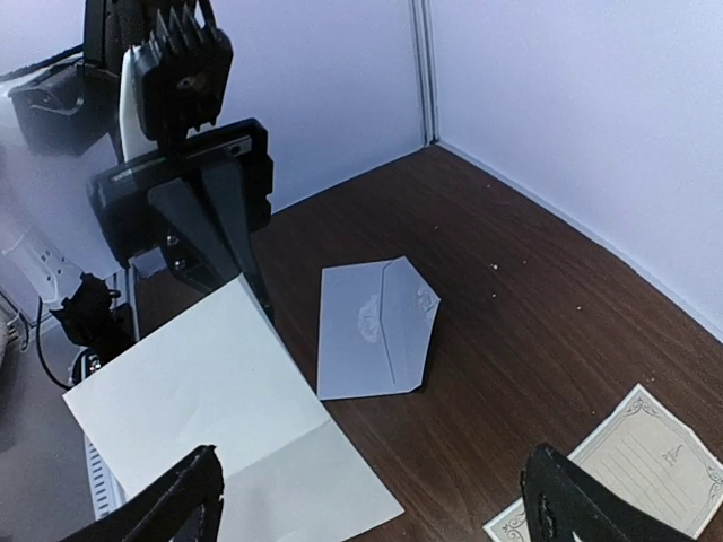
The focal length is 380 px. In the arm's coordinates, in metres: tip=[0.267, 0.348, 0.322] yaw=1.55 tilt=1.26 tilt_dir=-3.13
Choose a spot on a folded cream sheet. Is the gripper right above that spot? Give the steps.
Folded cream sheet: pixel (216, 395)
Spot straight below the gripper: below the picture
Offset right in the picture ≈ -0.063 m
Offset up in the picture ≈ 0.037 m
Picture right, in the arm's axes = (cos(yaw), sin(yaw)) = (cos(1.55), sin(1.55)) = (0.021, 1.000)
Picture up, in the arm's axes = (-sin(yaw), cos(yaw)) = (-1.000, 0.021)
Move = offset right × picture right + offset up × picture up = -0.063 × (0.021, 1.000) + 0.037 × (-1.000, 0.021) = (-0.038, -0.062) m
Target = tip + move = (0.267, 0.348) + (-0.038, -0.062) = (0.229, 0.286) m
Length of the move = √((-0.038)² + (-0.062)²) = 0.073 m
Lined up (within 0.02 m)? 0.073 ≥ 0.02, so no
